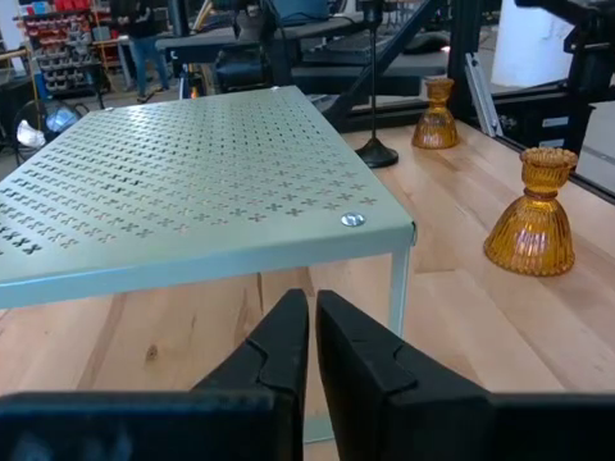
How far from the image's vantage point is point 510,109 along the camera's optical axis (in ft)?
2.473

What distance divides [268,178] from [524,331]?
21.7 cm

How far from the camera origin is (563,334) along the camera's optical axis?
0.299 meters

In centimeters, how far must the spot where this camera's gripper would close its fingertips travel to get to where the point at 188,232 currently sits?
8.2

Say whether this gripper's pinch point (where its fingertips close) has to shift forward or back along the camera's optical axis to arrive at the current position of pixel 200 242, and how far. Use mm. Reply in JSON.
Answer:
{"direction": "forward", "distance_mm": 53}

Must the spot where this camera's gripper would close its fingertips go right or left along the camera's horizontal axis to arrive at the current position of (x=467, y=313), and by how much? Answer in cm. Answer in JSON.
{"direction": "right", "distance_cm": 11.8}

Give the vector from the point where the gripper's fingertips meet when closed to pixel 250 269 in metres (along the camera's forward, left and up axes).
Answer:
(0.051, 0.023, 0.005)

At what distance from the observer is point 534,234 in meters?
0.355

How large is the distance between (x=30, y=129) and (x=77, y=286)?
3.211m

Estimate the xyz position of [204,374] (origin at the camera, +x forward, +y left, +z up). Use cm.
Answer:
(28.2, 7.2, -10.0)

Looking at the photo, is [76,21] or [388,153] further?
[76,21]

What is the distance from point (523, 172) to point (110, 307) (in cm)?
36.3

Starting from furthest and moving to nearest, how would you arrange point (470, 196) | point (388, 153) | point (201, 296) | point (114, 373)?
point (388, 153) → point (470, 196) → point (201, 296) → point (114, 373)

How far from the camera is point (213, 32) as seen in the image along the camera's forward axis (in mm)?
1175

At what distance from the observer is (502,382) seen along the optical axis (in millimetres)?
266

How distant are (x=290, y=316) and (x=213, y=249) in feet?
0.263

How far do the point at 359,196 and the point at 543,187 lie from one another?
0.229 meters

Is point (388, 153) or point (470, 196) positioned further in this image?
point (388, 153)

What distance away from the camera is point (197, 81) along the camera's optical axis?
1225mm

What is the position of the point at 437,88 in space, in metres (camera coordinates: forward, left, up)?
(0.602, -0.182, 0.200)

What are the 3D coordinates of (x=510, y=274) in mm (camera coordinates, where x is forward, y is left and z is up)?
(359, -168, -37)

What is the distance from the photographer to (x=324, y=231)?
16.4 cm

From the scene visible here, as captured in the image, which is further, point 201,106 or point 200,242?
point 201,106

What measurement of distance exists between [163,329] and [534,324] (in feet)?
0.909

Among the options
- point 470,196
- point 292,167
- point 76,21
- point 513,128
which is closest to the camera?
point 292,167

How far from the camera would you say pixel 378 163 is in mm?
581

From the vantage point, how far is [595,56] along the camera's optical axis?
0.738 metres
